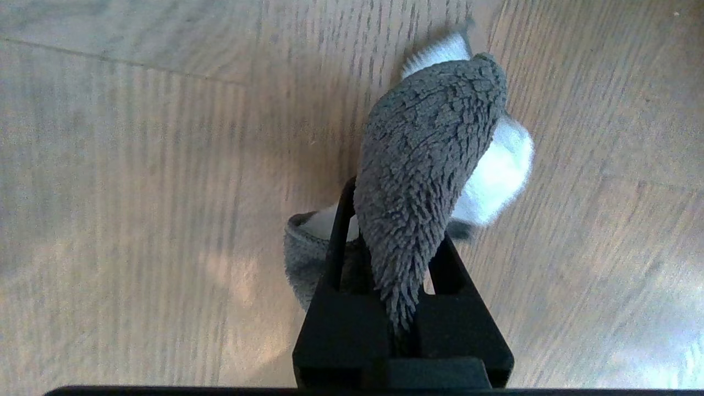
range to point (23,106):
0.15 meters
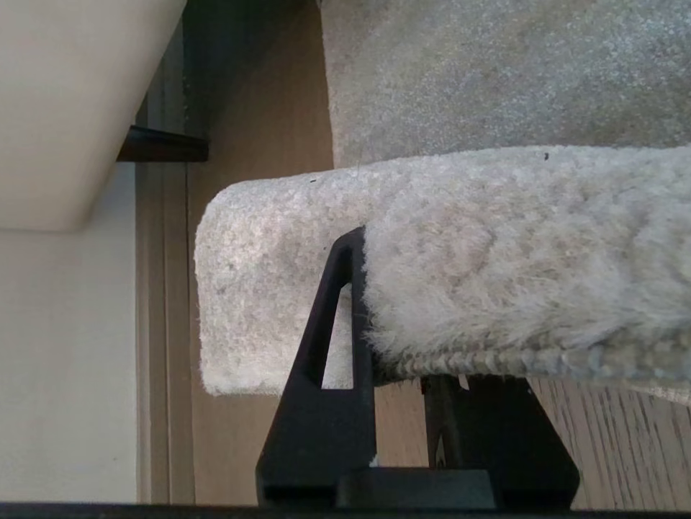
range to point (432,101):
0.32 meters
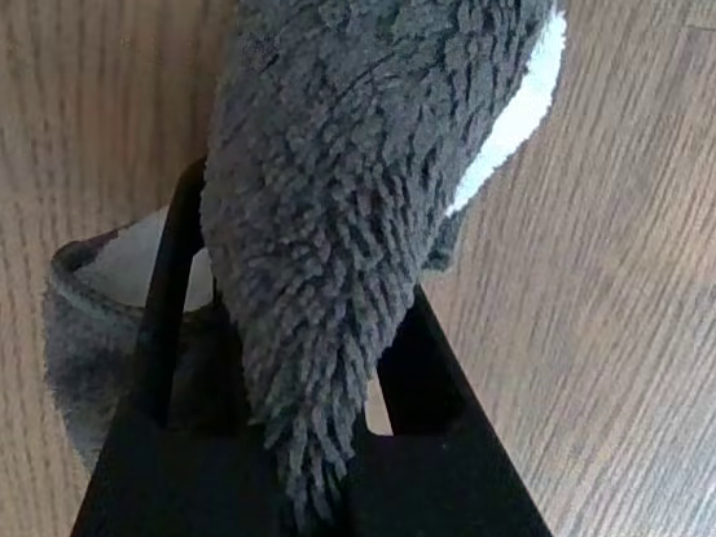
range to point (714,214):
0.33 meters
